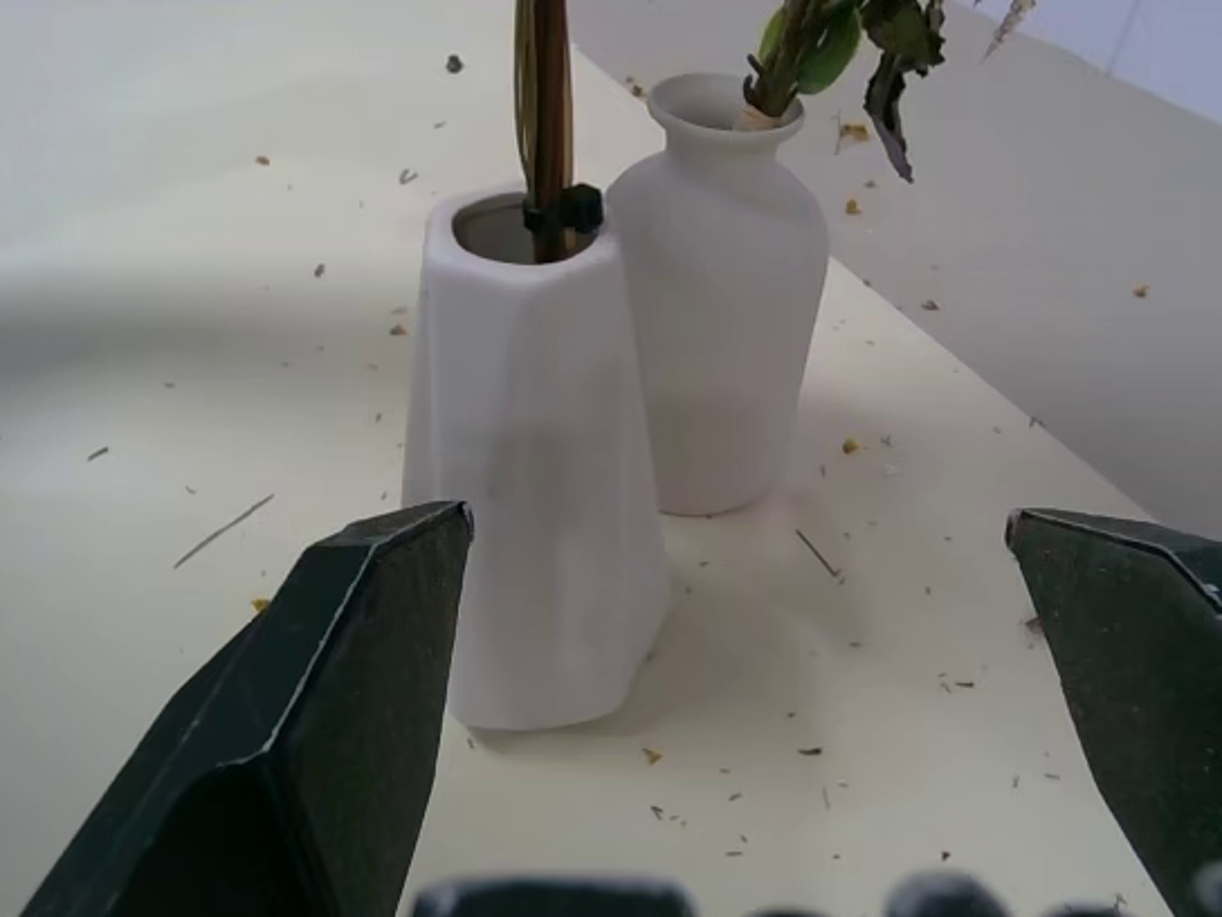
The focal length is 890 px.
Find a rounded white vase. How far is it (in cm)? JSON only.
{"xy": [728, 331], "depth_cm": 26.9}
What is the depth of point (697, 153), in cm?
25.1
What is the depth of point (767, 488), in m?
0.326
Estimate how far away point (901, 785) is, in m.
0.250
